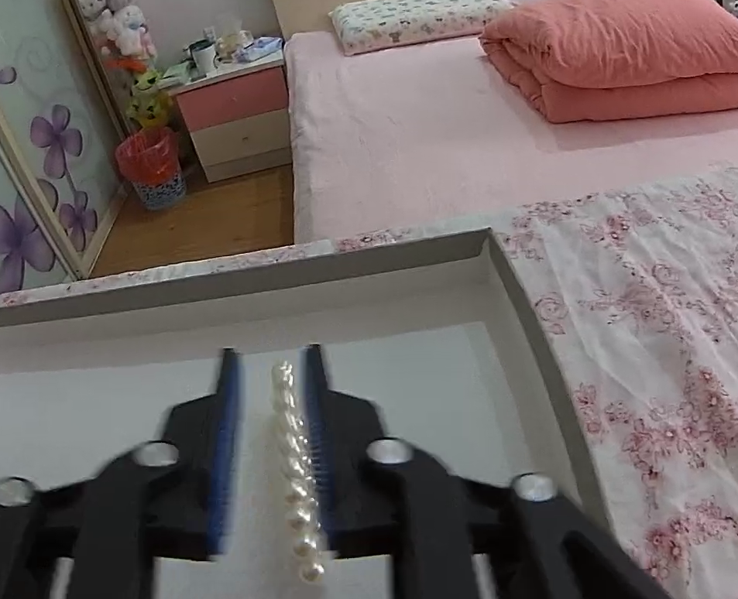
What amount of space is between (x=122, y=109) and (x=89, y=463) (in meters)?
1.992

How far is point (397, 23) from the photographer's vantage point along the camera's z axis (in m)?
1.417

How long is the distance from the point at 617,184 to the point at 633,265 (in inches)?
26.57

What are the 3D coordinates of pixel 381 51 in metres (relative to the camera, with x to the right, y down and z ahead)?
(0.069, -0.823, 1.457)

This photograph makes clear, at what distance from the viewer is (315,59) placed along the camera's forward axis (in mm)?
1495

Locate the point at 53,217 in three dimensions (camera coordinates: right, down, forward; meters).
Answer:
(-1.058, -0.261, 1.343)

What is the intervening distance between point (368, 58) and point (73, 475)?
1511 mm

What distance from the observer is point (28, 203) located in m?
1.252

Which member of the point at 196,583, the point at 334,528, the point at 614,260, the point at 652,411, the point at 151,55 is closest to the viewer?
the point at 334,528

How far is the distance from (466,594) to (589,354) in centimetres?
17.6

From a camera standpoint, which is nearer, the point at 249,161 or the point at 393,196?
the point at 393,196

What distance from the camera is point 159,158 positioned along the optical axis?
1.646 meters

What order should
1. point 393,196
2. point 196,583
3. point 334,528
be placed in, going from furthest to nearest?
1. point 393,196
2. point 196,583
3. point 334,528

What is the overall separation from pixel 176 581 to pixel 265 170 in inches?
74.00

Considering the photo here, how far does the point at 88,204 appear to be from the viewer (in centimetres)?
161.9

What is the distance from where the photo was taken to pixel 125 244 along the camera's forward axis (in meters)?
1.671

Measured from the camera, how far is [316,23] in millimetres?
1731

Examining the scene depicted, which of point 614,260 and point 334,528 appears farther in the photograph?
point 614,260

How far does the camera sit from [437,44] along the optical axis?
142.7 centimetres

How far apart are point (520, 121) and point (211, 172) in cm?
132.1

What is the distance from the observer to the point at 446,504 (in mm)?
67

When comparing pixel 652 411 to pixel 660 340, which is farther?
pixel 660 340

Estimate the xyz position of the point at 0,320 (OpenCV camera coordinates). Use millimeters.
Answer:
(-225, 20, 233)
